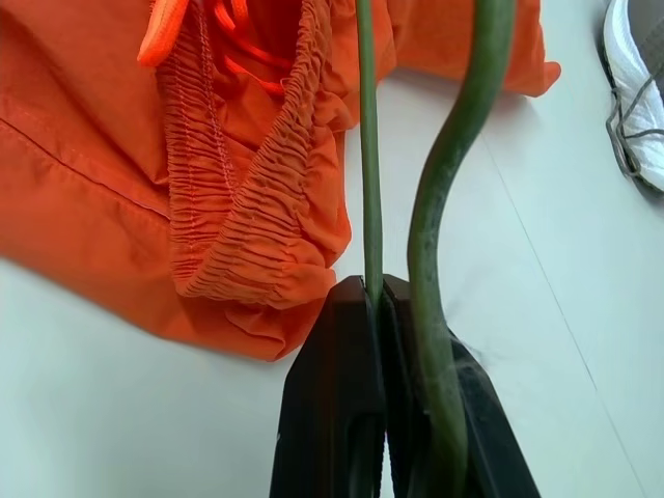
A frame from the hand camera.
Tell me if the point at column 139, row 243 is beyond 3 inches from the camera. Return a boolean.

True

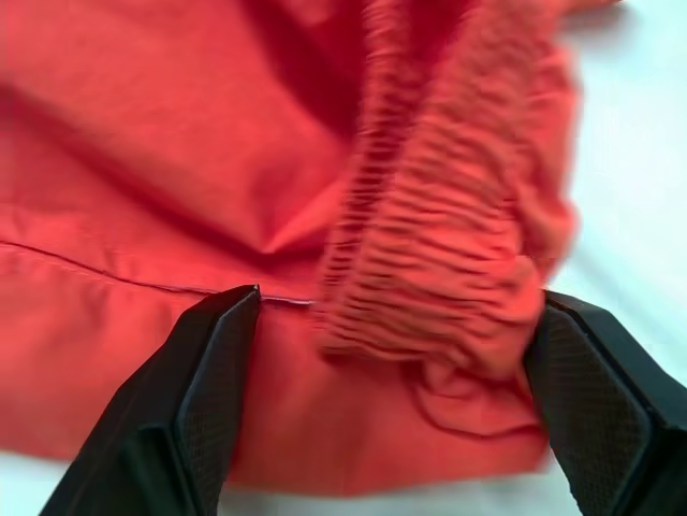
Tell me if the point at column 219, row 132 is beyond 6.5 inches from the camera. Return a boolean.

False

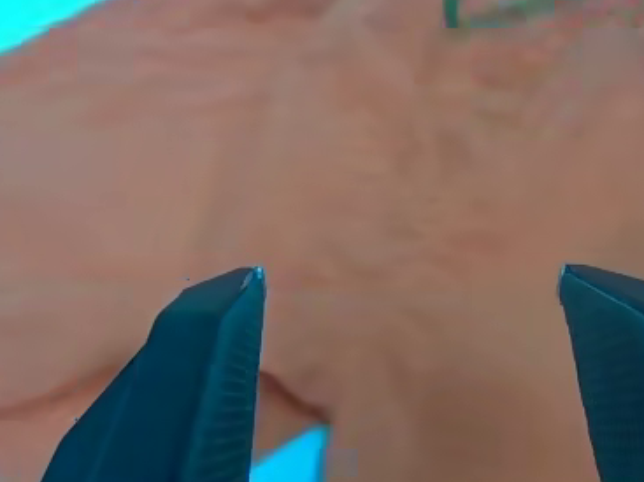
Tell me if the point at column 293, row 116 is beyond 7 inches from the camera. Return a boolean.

True

